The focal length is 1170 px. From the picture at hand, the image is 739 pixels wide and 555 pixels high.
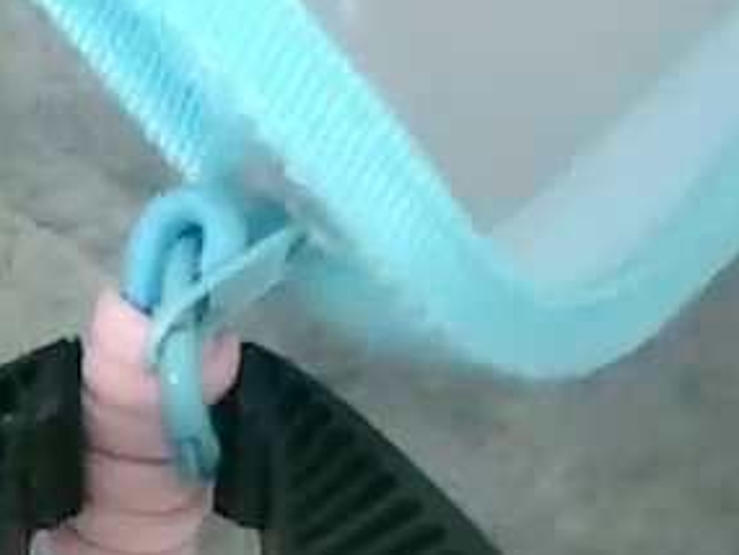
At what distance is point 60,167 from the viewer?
0.18m

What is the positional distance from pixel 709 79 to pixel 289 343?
8.0 cm

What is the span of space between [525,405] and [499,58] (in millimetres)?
58

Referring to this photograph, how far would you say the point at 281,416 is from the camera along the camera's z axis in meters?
0.12

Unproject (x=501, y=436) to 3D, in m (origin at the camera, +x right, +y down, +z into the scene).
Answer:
(0.022, 0.026, 0.201)

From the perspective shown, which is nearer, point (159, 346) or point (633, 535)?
point (159, 346)

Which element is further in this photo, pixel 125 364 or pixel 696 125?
pixel 696 125

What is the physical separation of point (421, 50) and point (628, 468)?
78 mm

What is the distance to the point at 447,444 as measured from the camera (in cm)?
19.9

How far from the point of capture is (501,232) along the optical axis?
194 mm

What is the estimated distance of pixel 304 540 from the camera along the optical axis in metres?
0.10

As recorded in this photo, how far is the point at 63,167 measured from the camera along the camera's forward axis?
179 mm

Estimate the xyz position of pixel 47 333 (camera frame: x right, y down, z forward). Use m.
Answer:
(-0.051, 0.009, 0.184)

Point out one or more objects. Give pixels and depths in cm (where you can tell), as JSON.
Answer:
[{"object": "little pink pull tag", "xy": [125, 507], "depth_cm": 13.0}, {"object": "blue clip", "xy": [182, 291]}]

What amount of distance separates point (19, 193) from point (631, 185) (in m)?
0.10

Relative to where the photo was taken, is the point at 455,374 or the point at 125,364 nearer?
the point at 125,364

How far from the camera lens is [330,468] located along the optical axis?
11.3 cm

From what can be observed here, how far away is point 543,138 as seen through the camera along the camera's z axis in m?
0.19
